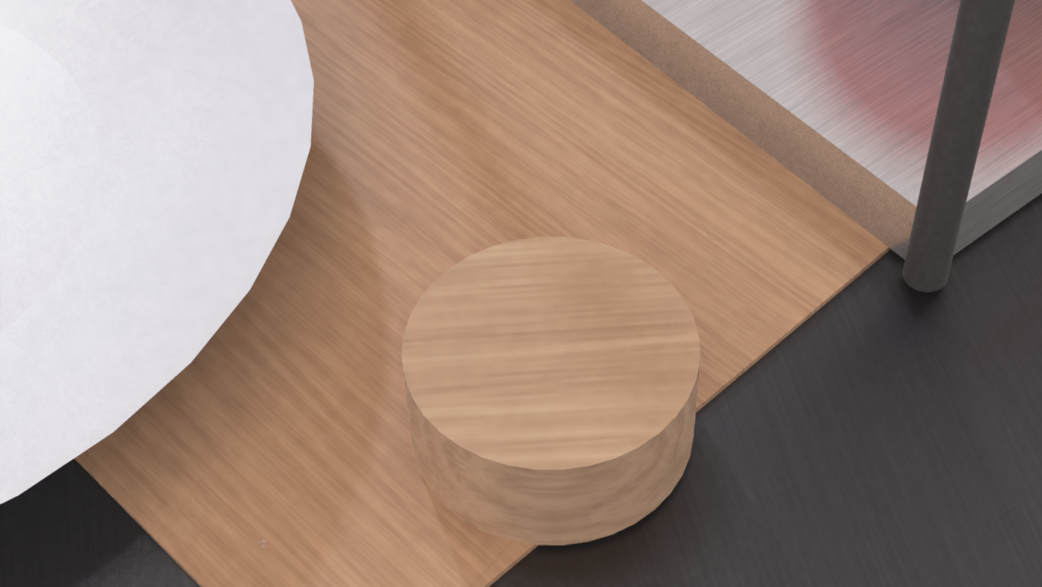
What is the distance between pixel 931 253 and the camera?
31.9 centimetres

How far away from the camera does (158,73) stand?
35.6 centimetres

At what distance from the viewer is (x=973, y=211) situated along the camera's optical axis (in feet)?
1.071

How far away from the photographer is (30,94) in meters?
0.361

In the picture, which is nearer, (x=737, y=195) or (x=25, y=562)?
(x=25, y=562)

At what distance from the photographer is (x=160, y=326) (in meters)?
0.304

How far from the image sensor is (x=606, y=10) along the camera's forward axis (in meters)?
0.373

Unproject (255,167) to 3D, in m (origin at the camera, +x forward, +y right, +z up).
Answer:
(0.328, -0.049, 0.023)

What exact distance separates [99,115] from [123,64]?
12 mm

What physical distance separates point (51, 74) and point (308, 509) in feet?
0.399

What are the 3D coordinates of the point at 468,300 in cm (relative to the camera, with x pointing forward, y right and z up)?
(30.0, -0.9, -0.1)

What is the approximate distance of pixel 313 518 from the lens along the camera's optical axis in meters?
0.298

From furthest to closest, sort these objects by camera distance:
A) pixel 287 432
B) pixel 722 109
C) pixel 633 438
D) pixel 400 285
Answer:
pixel 722 109, pixel 400 285, pixel 287 432, pixel 633 438

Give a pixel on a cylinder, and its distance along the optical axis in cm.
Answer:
(551, 389), 28.7 cm

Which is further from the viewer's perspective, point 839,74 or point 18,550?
point 839,74

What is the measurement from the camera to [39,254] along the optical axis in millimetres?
333

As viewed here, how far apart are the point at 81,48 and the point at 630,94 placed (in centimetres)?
11.4

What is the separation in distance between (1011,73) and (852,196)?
41 millimetres
